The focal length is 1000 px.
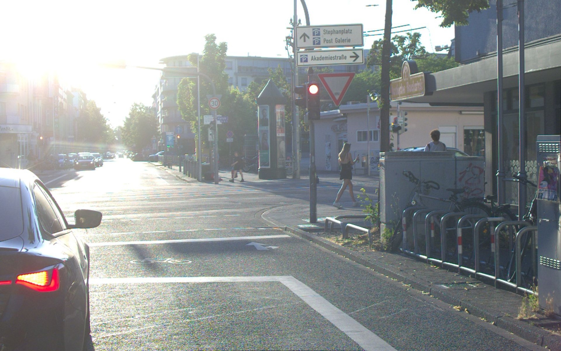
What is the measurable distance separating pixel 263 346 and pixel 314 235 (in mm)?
10698

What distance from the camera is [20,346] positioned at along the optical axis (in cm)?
469

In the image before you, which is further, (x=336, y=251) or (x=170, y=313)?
(x=336, y=251)

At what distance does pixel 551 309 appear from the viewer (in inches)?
361

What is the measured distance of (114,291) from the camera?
1136 centimetres

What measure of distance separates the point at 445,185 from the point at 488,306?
555 centimetres

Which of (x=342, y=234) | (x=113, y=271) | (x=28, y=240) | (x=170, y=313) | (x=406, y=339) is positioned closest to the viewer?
(x=28, y=240)

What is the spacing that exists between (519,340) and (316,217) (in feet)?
50.7

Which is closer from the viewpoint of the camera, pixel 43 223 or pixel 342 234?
pixel 43 223

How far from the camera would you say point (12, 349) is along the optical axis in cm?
463

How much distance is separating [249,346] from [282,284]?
3.97 metres

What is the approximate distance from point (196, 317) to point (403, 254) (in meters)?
5.92

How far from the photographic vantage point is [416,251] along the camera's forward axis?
14467mm

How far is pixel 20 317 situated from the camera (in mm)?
4655

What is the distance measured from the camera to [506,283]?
10804 mm

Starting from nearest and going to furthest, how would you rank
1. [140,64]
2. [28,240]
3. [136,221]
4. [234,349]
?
[28,240] < [234,349] < [136,221] < [140,64]

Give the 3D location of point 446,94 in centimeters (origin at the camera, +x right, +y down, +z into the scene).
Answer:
(414, -189, 2467)

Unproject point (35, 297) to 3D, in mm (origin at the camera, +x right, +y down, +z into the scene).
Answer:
(-1147, 588, 4730)

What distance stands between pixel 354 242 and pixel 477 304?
23.6 feet

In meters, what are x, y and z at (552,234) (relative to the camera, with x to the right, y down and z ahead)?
(2.49, 0.56, 9.10)

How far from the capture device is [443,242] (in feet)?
49.3

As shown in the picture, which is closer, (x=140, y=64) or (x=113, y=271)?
(x=113, y=271)

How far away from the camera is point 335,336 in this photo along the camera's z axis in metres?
8.59
